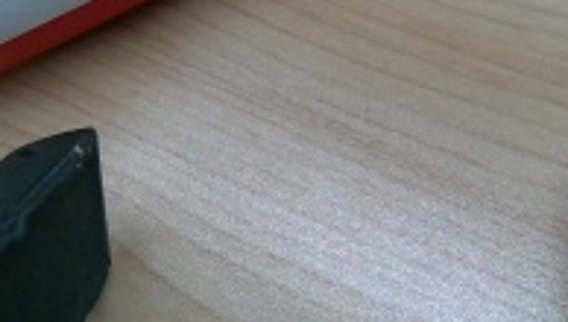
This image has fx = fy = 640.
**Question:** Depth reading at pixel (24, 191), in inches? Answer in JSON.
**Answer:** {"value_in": 2.8}

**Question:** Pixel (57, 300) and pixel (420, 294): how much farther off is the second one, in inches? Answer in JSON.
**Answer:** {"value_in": 1.0}

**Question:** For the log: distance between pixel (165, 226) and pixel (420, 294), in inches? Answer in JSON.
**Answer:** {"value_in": 1.7}

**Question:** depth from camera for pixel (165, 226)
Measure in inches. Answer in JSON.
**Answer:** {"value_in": 4.3}

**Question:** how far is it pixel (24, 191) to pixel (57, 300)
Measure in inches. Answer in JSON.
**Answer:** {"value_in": 0.5}

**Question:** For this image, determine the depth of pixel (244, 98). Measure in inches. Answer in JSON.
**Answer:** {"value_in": 4.6}

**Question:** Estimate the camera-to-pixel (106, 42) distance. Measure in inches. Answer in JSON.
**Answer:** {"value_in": 4.9}

